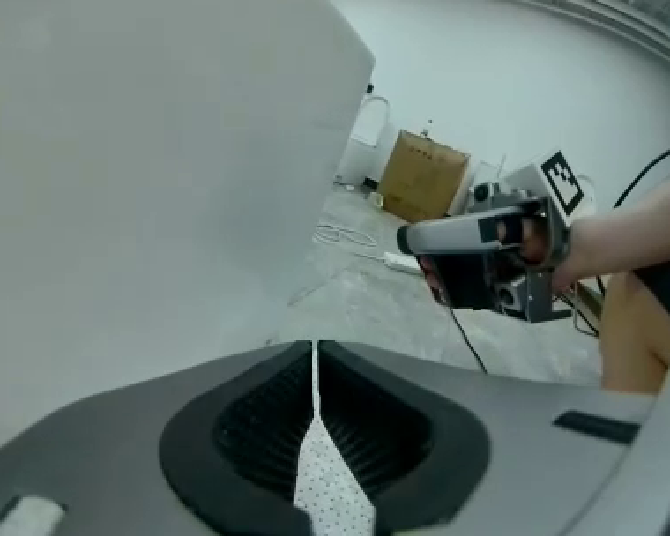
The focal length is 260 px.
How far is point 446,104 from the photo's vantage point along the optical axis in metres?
2.28

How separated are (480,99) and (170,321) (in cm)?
298.1

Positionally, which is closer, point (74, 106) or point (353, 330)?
point (74, 106)

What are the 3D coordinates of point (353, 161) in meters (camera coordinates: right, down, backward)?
(0.189, -1.007, -2.401)

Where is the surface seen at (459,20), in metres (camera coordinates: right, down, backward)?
(1.372, -2.450, -1.903)

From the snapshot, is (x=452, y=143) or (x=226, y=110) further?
(x=452, y=143)

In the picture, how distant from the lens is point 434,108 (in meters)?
2.34

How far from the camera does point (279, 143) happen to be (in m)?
0.26

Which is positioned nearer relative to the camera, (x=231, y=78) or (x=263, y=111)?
(x=231, y=78)

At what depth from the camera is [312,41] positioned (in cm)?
20.8

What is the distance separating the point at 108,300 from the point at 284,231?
0.24 m

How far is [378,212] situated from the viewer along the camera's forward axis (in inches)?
76.87

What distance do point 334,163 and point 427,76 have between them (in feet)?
9.02

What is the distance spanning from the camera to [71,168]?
0.344ft

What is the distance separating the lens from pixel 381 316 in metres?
0.80

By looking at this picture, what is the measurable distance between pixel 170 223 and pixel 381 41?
329.0cm

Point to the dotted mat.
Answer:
(335, 521)

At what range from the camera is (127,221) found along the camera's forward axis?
158 millimetres
